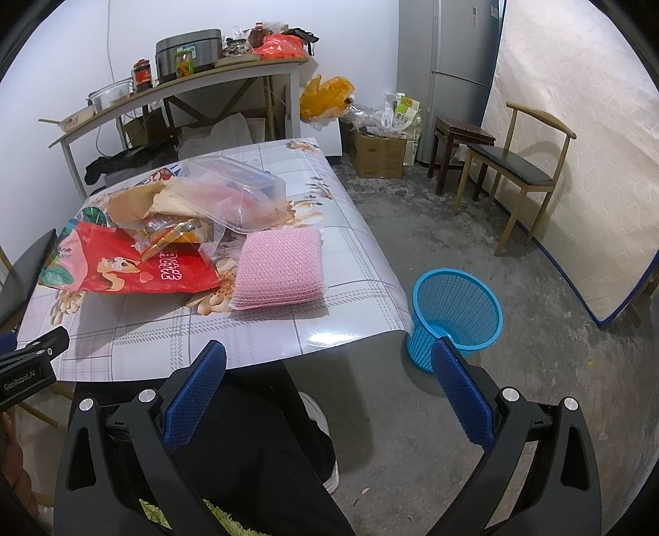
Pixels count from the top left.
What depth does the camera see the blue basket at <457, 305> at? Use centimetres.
Approximately 65.4 cm
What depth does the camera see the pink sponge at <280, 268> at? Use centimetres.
Approximately 23.4 cm
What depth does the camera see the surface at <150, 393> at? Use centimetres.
Approximately 6.2 cm
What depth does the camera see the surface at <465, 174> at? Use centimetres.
Approximately 105.4 cm
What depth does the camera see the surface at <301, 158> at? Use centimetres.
Approximately 51.1 cm
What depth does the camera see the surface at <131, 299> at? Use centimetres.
Approximately 23.4 cm
